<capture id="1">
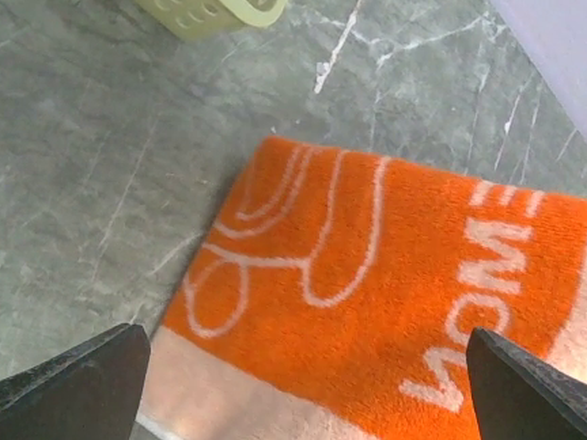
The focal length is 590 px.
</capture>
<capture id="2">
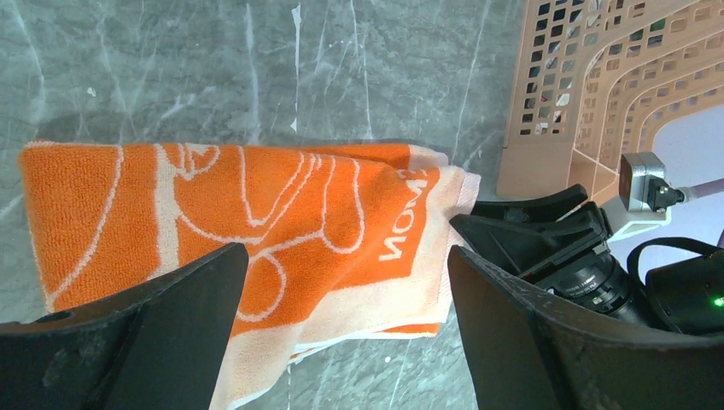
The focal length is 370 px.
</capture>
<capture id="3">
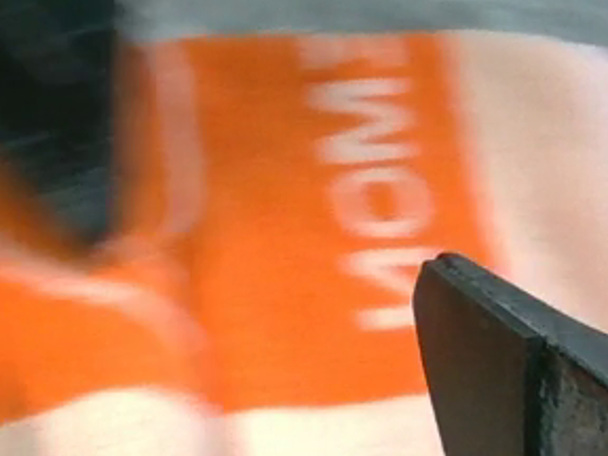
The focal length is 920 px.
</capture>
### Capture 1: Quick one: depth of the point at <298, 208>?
31.8 centimetres.

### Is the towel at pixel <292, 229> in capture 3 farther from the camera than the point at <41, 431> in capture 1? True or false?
True.

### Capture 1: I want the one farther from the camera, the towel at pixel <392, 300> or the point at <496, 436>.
The towel at pixel <392, 300>.

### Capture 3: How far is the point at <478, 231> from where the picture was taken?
28.7 centimetres.

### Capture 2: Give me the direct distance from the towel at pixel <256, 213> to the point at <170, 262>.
6.5 centimetres.

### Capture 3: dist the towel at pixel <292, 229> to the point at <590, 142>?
10.3 centimetres.

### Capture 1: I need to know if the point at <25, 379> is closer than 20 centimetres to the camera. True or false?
True.

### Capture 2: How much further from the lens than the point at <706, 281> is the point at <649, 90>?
28.4 centimetres.

